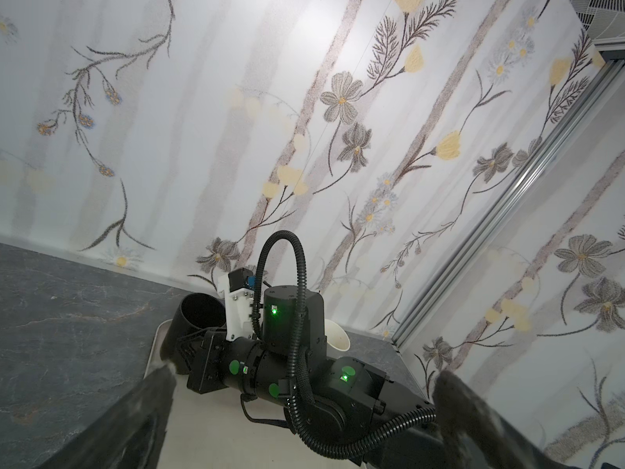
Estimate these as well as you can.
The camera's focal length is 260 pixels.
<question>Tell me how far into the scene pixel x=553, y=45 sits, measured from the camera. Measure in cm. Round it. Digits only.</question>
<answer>66</answer>
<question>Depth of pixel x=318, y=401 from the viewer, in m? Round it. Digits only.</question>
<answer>0.25</answer>
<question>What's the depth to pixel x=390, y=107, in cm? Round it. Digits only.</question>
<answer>61</answer>
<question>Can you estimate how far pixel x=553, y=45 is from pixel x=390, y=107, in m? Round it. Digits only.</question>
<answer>0.44</answer>
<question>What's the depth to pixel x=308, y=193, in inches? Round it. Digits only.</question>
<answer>25</answer>
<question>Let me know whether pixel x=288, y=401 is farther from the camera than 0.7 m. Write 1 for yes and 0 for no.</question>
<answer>0</answer>
